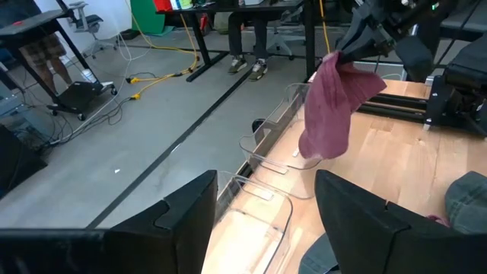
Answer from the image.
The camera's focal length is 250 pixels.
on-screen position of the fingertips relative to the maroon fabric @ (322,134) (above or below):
below
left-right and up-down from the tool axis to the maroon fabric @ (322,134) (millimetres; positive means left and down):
[-101, 61]
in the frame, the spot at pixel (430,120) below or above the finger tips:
above
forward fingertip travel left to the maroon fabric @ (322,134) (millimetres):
247
